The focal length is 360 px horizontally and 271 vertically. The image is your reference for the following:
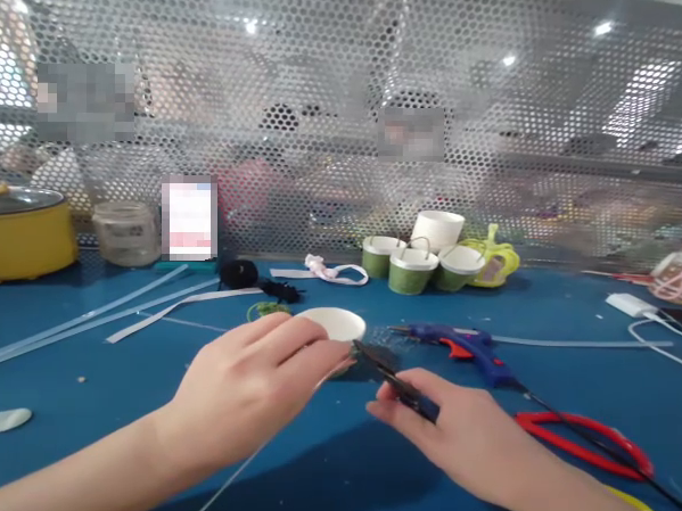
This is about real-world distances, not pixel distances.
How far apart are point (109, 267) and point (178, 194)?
18.4cm

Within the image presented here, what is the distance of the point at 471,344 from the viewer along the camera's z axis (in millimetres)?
405

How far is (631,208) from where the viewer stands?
1.005 m

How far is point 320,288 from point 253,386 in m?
0.392

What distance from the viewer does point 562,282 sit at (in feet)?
2.196

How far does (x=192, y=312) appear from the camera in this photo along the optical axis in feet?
1.492

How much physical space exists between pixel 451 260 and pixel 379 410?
0.386 m

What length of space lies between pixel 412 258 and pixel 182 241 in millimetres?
359

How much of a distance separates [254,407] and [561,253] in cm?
88.1

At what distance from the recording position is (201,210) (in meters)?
0.596

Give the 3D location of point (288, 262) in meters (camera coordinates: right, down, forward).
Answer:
(-0.091, 0.019, 0.637)

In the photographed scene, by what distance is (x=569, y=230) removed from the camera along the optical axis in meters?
1.006

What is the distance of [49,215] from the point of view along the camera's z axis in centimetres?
47.8

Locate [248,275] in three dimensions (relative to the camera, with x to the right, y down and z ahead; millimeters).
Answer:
(-133, 39, 517)

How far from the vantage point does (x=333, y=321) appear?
0.348 m

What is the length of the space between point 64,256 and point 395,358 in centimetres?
49.4

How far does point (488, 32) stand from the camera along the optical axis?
27.954 feet

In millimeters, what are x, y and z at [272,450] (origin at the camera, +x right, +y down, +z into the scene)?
(-55, 208, 270)
